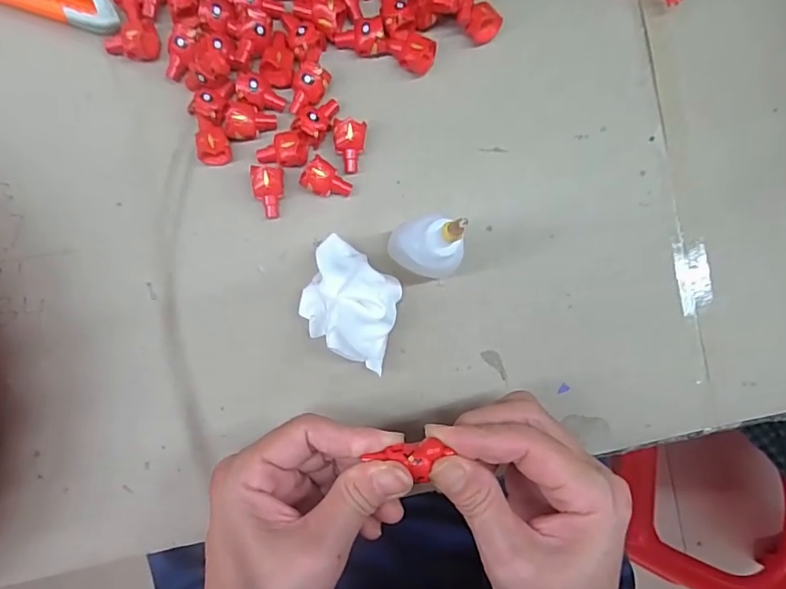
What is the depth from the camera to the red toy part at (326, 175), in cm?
27.0
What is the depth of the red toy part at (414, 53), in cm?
27.0
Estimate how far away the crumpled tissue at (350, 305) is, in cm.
26.4
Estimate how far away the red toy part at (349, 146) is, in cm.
27.1
